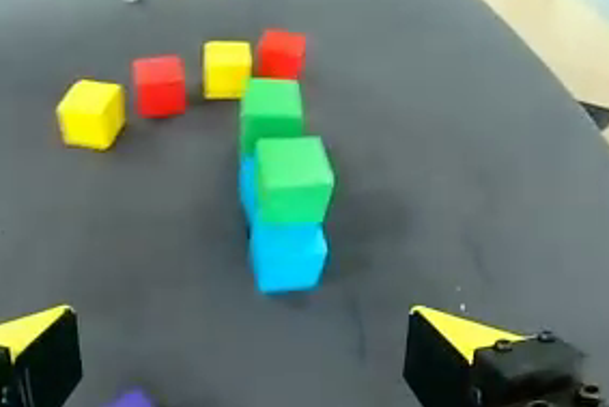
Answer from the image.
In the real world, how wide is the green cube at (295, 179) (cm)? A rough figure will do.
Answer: About 3 cm.
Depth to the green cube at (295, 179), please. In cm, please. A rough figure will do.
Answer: Maybe 19 cm.
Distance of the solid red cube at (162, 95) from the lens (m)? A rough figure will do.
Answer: I'd say 0.30 m.
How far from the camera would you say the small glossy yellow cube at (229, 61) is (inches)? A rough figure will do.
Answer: Maybe 12 in.
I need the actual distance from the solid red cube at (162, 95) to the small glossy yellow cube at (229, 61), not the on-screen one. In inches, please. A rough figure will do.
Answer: 2 in
